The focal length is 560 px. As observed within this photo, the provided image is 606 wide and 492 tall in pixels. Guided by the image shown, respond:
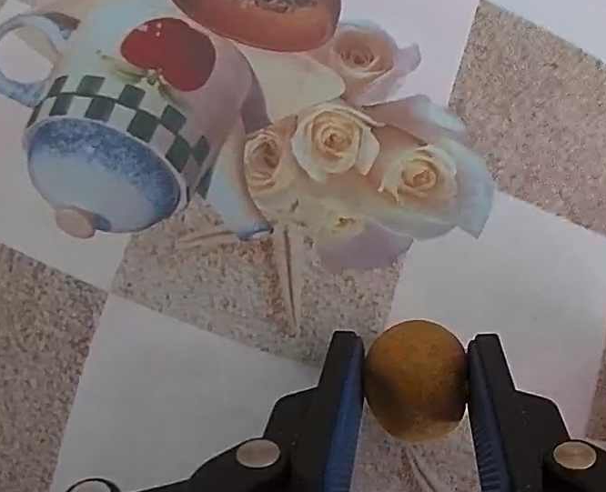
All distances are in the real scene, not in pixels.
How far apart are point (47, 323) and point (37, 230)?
0.073 ft

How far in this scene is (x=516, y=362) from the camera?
140 millimetres

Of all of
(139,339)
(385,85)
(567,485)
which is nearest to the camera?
(567,485)

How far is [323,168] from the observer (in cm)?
14.2

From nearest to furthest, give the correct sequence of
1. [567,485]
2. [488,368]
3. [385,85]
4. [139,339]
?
[567,485], [488,368], [139,339], [385,85]

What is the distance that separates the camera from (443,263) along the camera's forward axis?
14.2 cm

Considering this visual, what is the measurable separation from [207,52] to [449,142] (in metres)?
0.071

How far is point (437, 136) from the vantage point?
149mm

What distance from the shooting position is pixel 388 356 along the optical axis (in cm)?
11.4

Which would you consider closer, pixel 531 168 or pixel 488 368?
pixel 488 368

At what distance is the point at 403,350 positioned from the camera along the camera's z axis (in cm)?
11.3

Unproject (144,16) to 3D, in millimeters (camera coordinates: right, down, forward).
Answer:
(-46, -62, 142)

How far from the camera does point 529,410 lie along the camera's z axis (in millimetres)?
89

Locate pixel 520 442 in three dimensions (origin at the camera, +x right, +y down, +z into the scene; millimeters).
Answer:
(33, 32, 80)

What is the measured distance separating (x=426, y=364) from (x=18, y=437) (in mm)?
97

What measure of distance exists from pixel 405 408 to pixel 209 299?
0.052 metres

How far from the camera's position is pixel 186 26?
144 mm

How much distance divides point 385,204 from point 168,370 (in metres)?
0.068

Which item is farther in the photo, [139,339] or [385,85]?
[385,85]

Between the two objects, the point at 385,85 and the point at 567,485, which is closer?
the point at 567,485

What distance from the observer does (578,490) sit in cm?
6.7

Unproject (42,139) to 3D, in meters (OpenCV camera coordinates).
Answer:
(-0.068, -0.026, 0.132)
